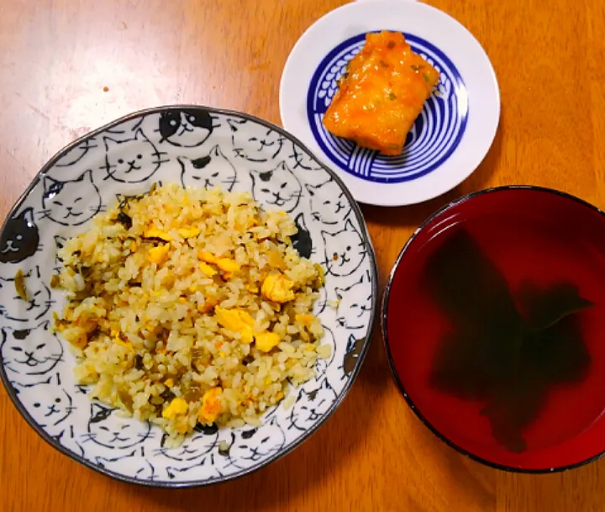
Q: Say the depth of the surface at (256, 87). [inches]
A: 21.8
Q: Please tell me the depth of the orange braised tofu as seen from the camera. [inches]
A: 20.9
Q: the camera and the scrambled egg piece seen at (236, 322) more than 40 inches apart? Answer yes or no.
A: no
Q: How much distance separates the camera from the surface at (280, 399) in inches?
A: 19.3
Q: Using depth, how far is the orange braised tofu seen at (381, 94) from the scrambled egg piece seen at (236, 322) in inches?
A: 6.3
